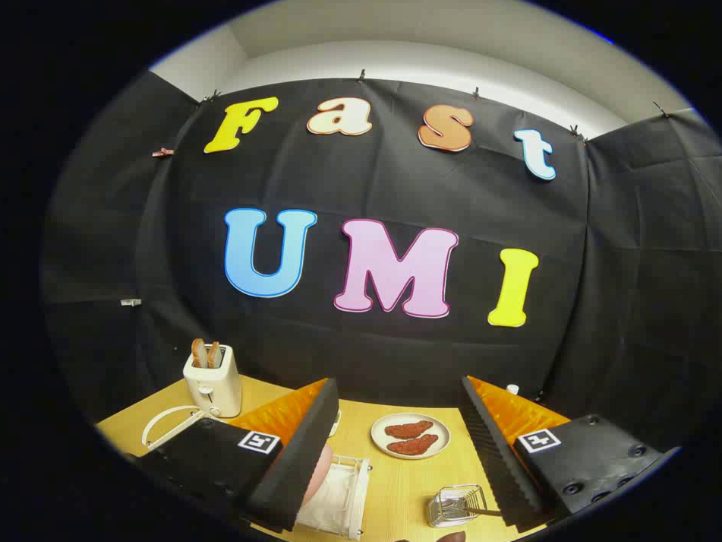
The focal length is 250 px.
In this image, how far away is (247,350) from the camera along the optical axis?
2.457ft

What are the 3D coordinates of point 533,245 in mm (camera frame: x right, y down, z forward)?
(572, -105, 689)

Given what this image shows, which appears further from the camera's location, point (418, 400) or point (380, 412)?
point (418, 400)

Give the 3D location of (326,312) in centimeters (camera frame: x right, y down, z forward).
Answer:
(-10.5, 14.1, 73.1)

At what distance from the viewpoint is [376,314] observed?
2.372 ft

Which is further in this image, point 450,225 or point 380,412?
point 450,225

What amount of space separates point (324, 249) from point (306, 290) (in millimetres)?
149

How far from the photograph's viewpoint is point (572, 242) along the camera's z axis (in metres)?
0.68

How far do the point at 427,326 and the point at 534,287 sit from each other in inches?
16.20

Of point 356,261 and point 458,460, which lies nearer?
point 458,460

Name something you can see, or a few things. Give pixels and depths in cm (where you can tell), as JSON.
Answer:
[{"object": "wooden table", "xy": [397, 476]}, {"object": "white dish rack", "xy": [340, 499]}, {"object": "small wire basket", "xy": [452, 505]}, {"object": "spoon handle", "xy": [486, 512]}, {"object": "pinkish rounded plate", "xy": [322, 470]}, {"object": "cream toaster", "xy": [213, 383], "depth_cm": 43.5}]

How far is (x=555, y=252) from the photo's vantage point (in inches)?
26.95

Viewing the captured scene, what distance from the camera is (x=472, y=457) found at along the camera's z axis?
0.37 m

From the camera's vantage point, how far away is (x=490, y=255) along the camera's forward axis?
69.8cm

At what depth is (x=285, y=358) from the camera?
2.432 feet

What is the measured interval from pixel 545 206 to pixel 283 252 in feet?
2.96

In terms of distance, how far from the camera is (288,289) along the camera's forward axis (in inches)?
28.88

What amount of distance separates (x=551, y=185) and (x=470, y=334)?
0.70 metres
